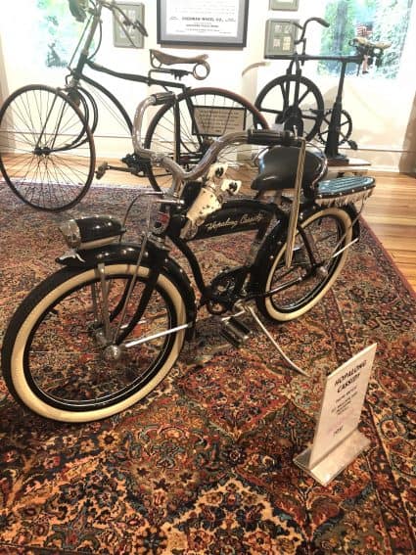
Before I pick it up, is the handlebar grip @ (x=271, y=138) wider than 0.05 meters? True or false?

false

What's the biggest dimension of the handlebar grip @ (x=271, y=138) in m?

0.13

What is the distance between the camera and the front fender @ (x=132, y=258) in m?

1.71

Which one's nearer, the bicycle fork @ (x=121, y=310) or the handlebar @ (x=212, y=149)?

handlebar

